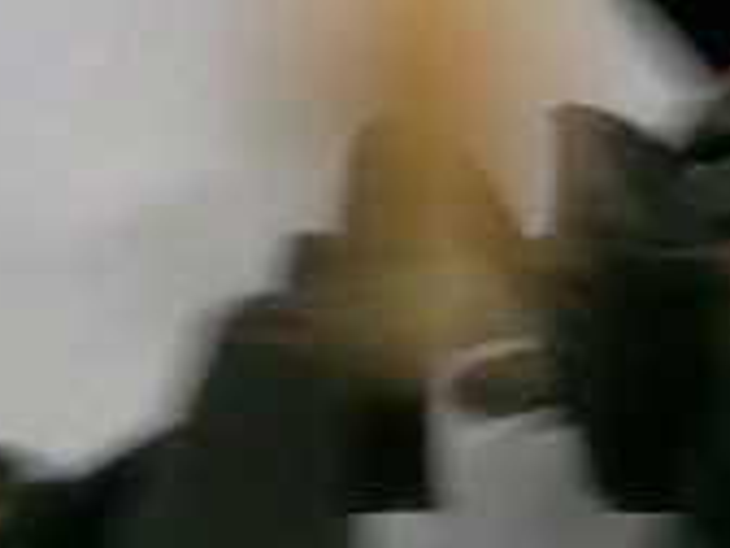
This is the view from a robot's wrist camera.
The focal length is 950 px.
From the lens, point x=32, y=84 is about 237 mm away.
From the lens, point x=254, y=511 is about 63 mm away.
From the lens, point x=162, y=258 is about 234 mm away.
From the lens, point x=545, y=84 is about 409 mm away.
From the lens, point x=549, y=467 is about 285 mm away.
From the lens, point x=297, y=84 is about 300 mm away.
